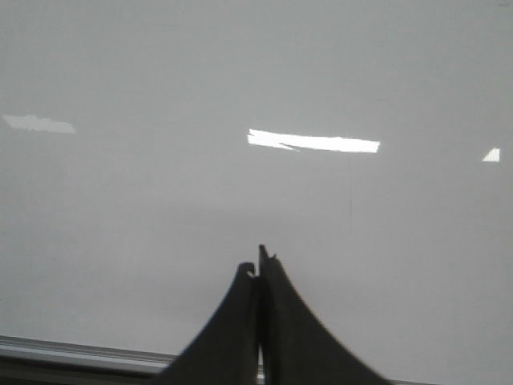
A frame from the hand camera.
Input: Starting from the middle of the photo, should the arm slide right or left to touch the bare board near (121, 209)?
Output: left
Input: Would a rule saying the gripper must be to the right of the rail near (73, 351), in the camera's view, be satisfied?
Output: yes
